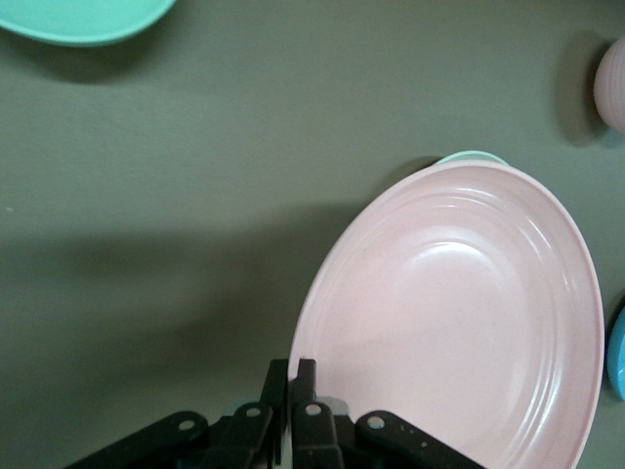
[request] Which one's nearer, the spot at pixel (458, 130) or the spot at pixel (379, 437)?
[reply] The spot at pixel (379, 437) is nearer.
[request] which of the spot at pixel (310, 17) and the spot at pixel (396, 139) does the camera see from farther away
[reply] Probably the spot at pixel (396, 139).
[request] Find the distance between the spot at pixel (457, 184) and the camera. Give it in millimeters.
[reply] 179 mm, roughly.
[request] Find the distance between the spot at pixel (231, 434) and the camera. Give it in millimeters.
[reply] The spot at pixel (231, 434) sits about 104 mm away.
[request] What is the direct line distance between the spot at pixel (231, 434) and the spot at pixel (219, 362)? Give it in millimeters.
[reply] My estimate is 205 mm.
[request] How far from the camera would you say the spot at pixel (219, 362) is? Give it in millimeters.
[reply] About 297 mm from the camera.
